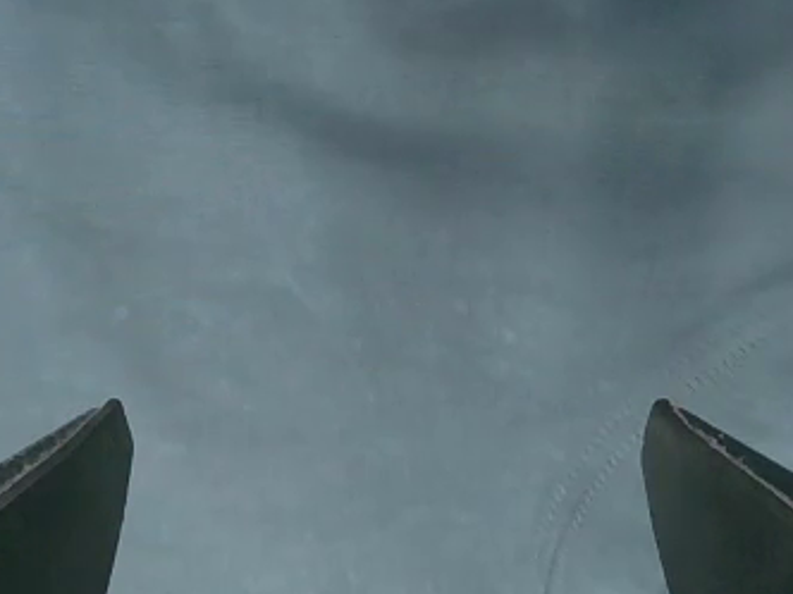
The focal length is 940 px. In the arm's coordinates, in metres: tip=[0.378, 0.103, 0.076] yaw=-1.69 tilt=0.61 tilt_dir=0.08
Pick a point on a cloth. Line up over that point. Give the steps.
Cloth: at (409, 103)
Where the gripper would land: (425, 321)
Offset right in the image ≈ -0.004 m
Offset up in the image ≈ 0.048 m
Image right, in the arm's axes = (cos(yaw), sin(yaw)) = (cos(-1.69), sin(-1.69)) = (-0.119, -0.993)
Image up, in the arm's axes = (-sin(yaw), cos(yaw)) = (0.993, -0.119)
Move = offset right × image right + offset up × image up = -0.004 × (-0.119, -0.993) + 0.048 × (0.993, -0.119) = (0.048, -0.002) m
New position = tip + move = (0.378, 0.103) + (0.048, -0.002) = (0.426, 0.101) m
Length of the move = √(0.048² + (-0.002)²) = 0.048 m
Lined up before the move (within 0.02 m)? 0.048 ≥ 0.02, so no
